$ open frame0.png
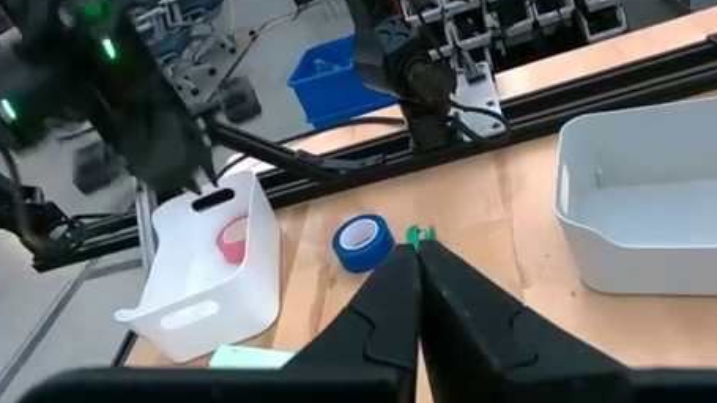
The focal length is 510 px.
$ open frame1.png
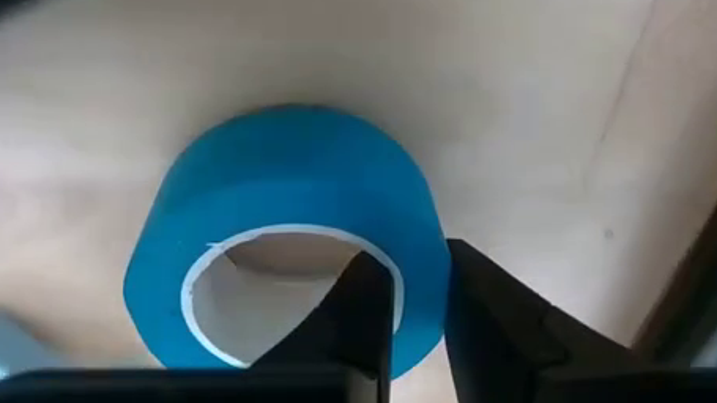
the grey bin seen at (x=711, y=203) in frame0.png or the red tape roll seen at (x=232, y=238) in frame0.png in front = the grey bin
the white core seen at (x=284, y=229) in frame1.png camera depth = 3.4 in
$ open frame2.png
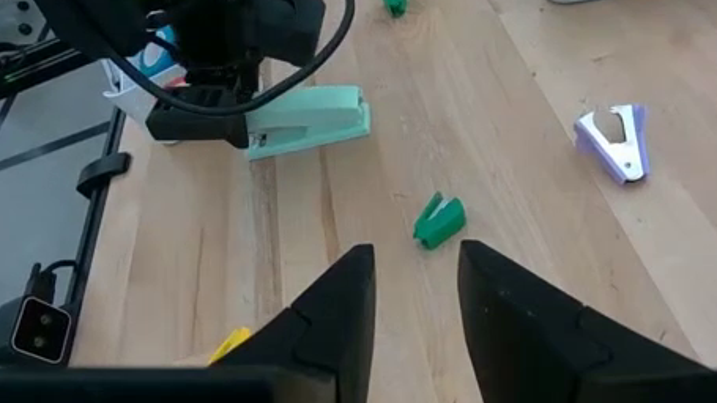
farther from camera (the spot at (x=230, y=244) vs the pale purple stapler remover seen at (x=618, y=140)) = the spot at (x=230, y=244)
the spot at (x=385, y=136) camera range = 17.1 in
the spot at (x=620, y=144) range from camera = 13.3 in
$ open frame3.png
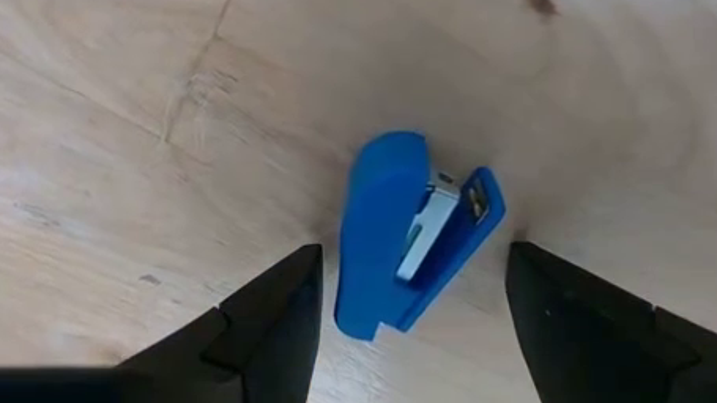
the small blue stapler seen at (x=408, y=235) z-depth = 3.6 in
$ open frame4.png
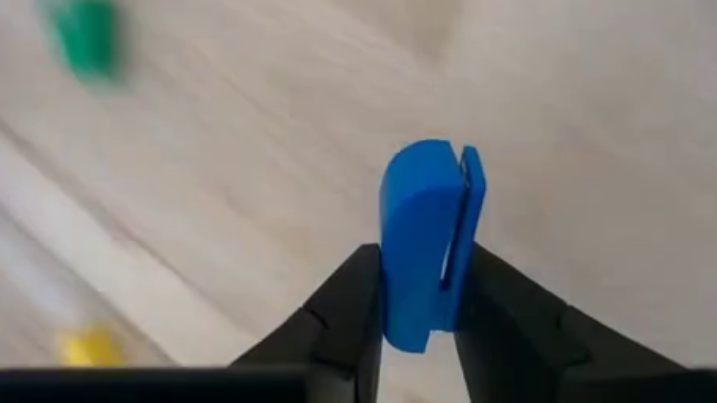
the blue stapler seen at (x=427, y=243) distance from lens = 3.6 in
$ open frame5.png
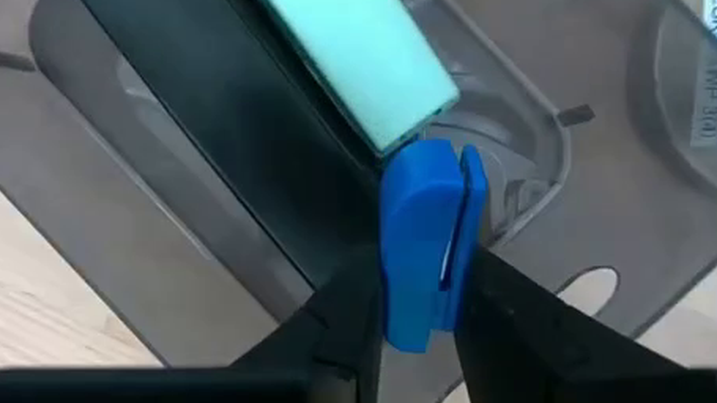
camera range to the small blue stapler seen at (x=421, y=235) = 3.4 in
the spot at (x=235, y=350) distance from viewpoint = 7.5 in
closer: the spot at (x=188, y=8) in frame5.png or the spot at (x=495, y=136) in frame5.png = the spot at (x=188, y=8) in frame5.png
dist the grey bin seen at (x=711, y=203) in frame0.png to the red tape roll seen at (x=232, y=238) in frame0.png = 18.9 in
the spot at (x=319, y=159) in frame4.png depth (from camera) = 7.4 in
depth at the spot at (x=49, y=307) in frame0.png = 97.7 in
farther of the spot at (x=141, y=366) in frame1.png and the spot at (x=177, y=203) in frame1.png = the spot at (x=141, y=366) in frame1.png
